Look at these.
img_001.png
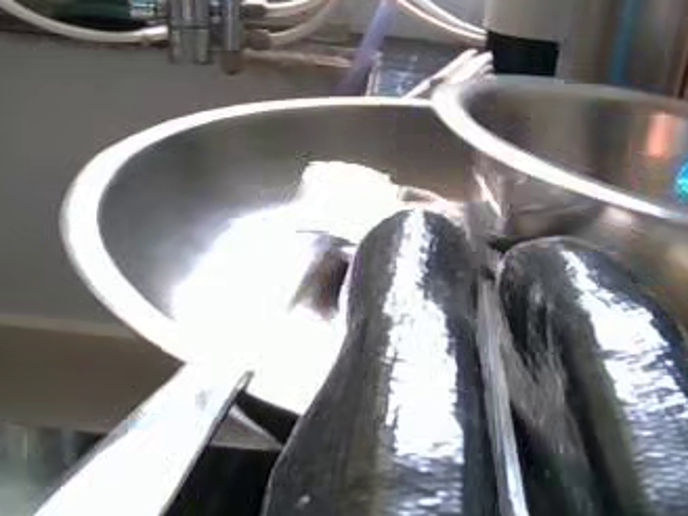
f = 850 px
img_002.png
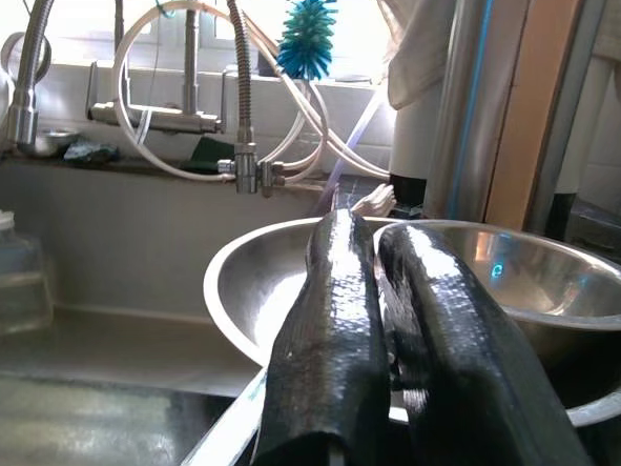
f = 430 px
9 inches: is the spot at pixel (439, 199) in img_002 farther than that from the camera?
yep
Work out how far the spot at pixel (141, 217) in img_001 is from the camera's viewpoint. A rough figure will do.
Roughly 8 inches from the viewpoint.
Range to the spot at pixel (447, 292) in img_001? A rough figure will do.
Close to 3 inches.
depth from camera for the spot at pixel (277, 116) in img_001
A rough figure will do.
Estimated at 9 inches.
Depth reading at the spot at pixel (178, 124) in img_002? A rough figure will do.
Approximately 22 inches.
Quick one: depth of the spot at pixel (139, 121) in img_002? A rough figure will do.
It's about 22 inches away.
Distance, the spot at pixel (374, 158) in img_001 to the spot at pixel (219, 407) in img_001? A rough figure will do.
About 5 inches, straight-line.
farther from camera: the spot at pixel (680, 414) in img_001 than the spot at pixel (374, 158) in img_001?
nope
